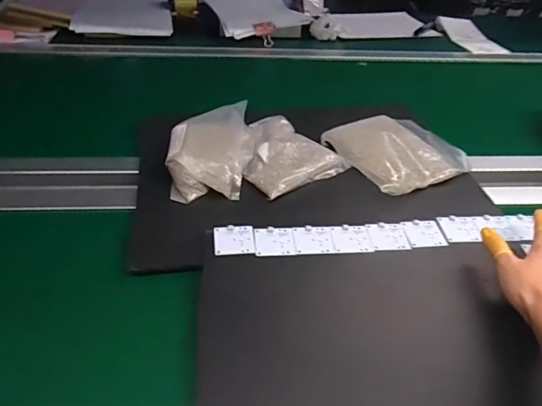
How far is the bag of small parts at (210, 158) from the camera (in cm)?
64.2
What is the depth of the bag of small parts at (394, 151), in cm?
69.1
